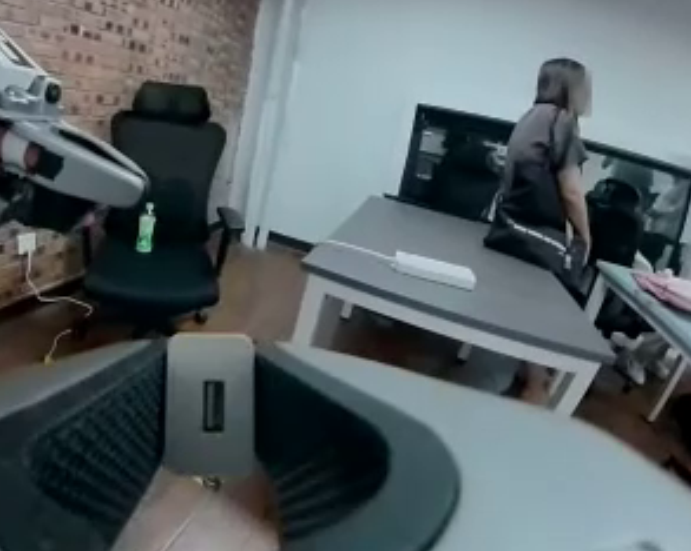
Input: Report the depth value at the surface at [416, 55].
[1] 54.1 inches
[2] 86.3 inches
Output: 2
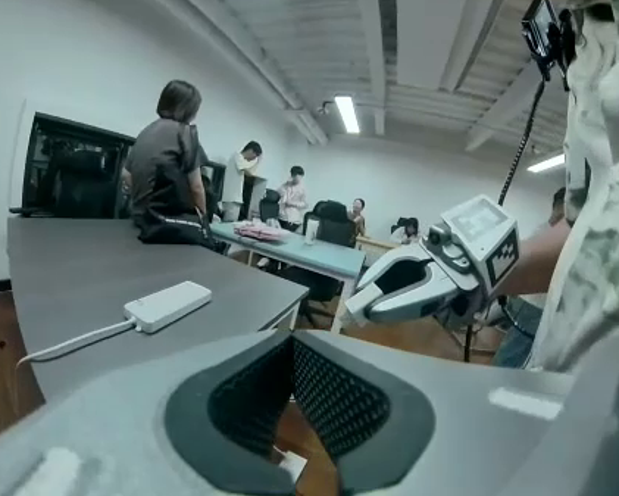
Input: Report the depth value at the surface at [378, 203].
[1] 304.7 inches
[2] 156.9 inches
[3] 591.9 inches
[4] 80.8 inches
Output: 2
